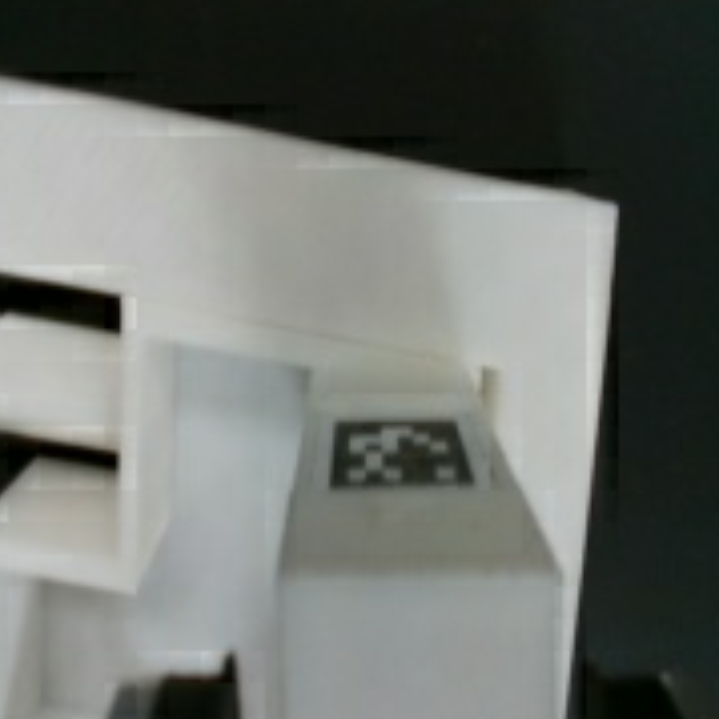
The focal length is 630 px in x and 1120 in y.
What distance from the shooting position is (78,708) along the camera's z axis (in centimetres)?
16.3

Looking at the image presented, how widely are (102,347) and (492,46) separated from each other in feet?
0.31

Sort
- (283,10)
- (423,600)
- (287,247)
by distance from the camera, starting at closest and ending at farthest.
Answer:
(423,600), (287,247), (283,10)

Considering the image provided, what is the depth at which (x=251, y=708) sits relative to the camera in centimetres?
16.3

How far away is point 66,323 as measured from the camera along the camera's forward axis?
0.15 metres

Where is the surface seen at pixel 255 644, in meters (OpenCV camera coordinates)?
(-0.027, 0.041, 0.161)

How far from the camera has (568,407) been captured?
0.413 feet

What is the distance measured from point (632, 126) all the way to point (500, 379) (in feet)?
0.18

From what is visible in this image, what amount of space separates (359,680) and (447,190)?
68 mm

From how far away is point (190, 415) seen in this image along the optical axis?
0.15 meters

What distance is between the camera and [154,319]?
12.5cm

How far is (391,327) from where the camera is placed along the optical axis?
12.4 cm

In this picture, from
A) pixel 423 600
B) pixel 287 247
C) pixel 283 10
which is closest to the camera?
pixel 423 600

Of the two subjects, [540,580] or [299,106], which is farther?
[299,106]

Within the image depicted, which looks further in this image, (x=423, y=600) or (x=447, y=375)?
(x=447, y=375)

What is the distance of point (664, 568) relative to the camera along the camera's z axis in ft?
0.53

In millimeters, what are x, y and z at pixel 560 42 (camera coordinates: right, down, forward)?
(46, -41, 147)

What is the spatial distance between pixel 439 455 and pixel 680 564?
0.11 m

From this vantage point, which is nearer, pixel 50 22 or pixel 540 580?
pixel 540 580

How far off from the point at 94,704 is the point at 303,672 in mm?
118

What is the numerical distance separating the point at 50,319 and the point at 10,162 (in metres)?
0.04

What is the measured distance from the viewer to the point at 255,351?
126 millimetres

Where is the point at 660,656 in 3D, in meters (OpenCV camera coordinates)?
(0.078, 0.043, 0.163)
